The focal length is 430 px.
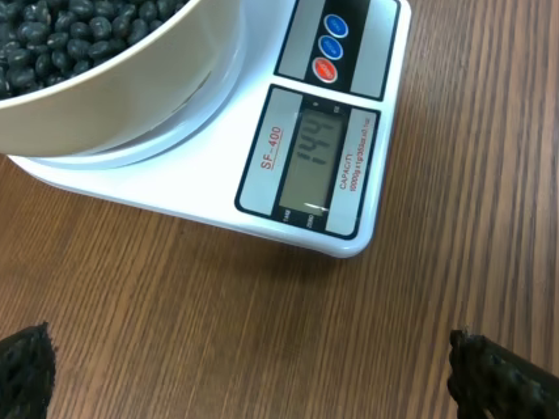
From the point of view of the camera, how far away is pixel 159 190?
0.194 meters

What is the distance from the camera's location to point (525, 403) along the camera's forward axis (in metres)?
0.074

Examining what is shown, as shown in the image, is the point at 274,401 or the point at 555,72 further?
the point at 555,72

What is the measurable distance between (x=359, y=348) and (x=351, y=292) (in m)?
0.025

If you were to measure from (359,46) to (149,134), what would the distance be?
116mm

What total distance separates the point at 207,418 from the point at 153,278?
0.221 feet

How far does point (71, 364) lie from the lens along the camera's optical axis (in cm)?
19.3

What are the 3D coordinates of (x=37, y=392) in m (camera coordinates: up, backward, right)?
(-0.038, -0.087, -0.051)

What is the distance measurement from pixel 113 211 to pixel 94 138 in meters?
0.074

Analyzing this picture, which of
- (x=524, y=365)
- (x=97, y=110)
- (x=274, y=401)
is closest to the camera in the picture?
(x=524, y=365)

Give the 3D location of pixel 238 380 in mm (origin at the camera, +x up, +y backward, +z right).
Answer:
(-75, -187, -18)

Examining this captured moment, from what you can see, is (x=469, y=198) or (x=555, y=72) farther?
(x=555, y=72)

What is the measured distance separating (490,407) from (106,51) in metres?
0.180

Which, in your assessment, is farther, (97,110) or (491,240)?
(491,240)

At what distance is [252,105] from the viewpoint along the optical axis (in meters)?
0.206

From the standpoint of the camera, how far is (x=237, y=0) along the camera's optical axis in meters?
0.158

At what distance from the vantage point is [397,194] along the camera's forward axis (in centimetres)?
21.1

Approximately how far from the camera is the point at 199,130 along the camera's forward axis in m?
0.201

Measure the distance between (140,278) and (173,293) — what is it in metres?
0.019

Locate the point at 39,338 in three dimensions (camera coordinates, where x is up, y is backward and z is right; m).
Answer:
(-0.028, -0.089, -0.051)

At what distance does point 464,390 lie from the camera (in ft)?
0.312

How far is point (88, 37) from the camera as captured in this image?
177mm

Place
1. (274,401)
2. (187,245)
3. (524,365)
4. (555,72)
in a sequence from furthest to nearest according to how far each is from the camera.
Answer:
1. (555,72)
2. (187,245)
3. (274,401)
4. (524,365)
